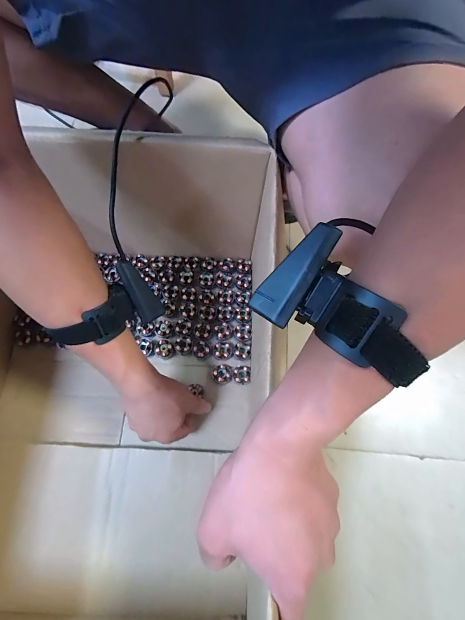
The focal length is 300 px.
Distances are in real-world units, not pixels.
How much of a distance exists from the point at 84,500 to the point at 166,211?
1.400ft

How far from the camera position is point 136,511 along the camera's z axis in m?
0.408

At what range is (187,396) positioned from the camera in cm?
38.7

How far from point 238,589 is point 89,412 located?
0.311 metres

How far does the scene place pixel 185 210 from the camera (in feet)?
1.508

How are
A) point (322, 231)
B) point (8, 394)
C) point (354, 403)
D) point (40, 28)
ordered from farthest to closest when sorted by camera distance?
1. point (8, 394)
2. point (40, 28)
3. point (322, 231)
4. point (354, 403)

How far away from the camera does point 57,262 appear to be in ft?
0.845

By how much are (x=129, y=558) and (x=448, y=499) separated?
500mm

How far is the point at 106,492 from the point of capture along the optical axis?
40.8 centimetres

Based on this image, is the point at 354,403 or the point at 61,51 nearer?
the point at 354,403

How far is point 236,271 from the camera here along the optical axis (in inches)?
20.91

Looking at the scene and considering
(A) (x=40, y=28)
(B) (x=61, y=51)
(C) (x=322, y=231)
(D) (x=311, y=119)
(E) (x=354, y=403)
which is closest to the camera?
(E) (x=354, y=403)

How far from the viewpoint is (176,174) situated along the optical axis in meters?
0.410

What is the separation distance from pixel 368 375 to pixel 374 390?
0.012 metres

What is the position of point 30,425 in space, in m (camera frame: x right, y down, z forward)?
(-0.305, 0.175, 0.447)

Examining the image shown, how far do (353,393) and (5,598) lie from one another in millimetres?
506

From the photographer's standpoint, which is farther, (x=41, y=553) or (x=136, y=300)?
(x=41, y=553)

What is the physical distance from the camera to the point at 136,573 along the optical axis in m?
0.390

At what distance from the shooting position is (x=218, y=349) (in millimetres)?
473

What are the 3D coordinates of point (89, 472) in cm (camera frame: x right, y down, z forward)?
(-19.9, 22.7, 41.2)

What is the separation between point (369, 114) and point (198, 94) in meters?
0.580

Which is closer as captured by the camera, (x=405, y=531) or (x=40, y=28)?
(x=40, y=28)

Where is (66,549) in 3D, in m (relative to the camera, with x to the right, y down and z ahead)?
(-0.216, 0.313, 0.384)
